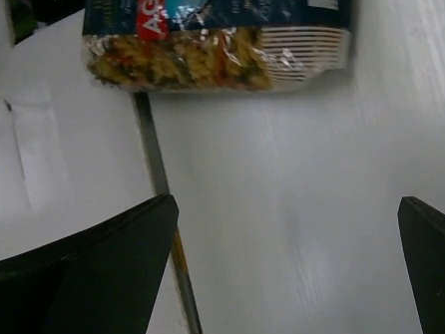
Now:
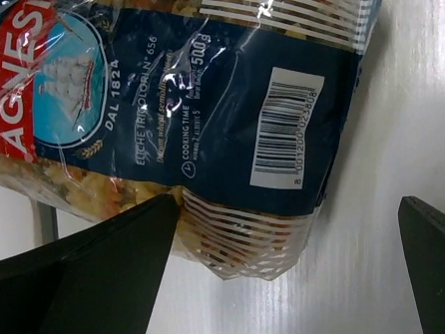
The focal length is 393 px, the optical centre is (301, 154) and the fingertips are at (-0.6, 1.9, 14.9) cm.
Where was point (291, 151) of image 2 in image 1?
out of view
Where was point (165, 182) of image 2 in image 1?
[252, 23]
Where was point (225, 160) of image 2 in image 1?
out of view
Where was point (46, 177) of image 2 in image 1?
[173, 50]
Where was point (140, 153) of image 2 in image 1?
[236, 5]
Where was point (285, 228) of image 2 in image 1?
[336, 33]
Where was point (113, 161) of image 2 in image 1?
[219, 15]
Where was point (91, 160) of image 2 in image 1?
[204, 20]
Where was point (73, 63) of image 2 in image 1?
out of view
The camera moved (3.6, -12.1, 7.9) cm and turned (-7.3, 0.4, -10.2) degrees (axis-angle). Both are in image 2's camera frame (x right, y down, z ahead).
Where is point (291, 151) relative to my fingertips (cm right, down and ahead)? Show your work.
Match in image 1: out of view, so can't triangulate
Estimated depth ≈ 13.3 cm
Right of the camera = (x - centre x) · depth / focal length = (291 - 301) · 13.3 / 393 = -0.3 cm
Down from the camera = (y - centre y) · depth / focal length = (151 - 154) · 13.3 / 393 = -0.1 cm
Offset = (right, down, depth) - fingertips = (-0.3, -0.1, 13.3) - (-0.6, 1.9, 14.9) = (0.3, -2.0, -1.6) cm
Between the fingers? no
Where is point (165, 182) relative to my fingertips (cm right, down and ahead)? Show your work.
Match in image 1: (252, 23)
Lens distortion: small
Without the rotation = (252, 23) rotated by (7.3, -0.4, 10.2) degrees = (276, -43)
Shift in y = -43 - 182 = -225 px
Pixels from centre = -43 - 154 = -197 px
Depth = (focal length · move down - pixels from centre · move ahead) / shift = (393 · (-12.1) - (-197) · 7.9) / (-225) = (-4755.3 - (-1556.3)) / (-225) = -3199 / (-225) = 14.2 cm
Right of the camera = (x - centre x) · depth / focal length = (165 - 301) · 14.2 / 393 = -4.9 cm
Down from the camera = (y - centre y) · depth / focal length = (182 - 154) · 14.2 / 393 = 1.0 cm
Offset = (right, down, depth) - fingertips = (-4.9, 1.0, 14.2) - (-0.6, 1.9, 14.9) = (-4.3, -0.9, -0.7) cm
Between the fingers? maybe
